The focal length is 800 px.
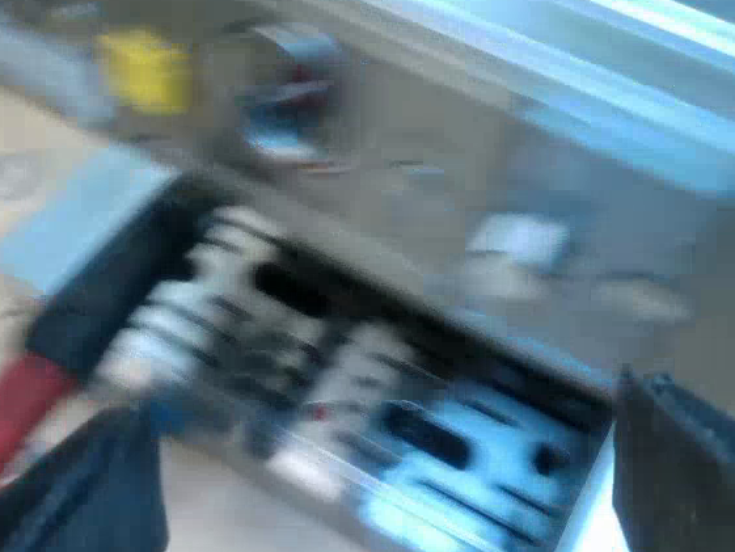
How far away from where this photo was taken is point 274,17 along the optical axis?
189 mm

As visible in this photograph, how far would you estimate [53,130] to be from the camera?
581 mm

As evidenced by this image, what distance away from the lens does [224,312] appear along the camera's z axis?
438mm

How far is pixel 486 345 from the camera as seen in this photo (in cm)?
42.9

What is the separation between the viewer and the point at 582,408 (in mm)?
410

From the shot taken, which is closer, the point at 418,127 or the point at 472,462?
the point at 418,127

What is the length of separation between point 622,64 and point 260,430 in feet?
0.944

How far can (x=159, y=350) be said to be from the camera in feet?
1.396

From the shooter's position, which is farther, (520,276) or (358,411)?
(358,411)

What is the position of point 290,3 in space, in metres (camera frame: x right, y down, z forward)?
(-0.018, -0.062, 0.184)

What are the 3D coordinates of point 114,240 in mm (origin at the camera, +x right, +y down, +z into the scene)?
(-147, -20, 467)

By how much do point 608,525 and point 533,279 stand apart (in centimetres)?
21.9

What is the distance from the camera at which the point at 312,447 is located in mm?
397

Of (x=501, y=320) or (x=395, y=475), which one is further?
(x=395, y=475)

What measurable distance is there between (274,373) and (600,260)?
256 millimetres

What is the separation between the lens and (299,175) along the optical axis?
0.739ft

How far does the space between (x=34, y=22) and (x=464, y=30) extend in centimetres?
13.8

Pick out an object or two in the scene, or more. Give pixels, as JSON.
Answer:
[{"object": "holder", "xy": [105, 299]}]
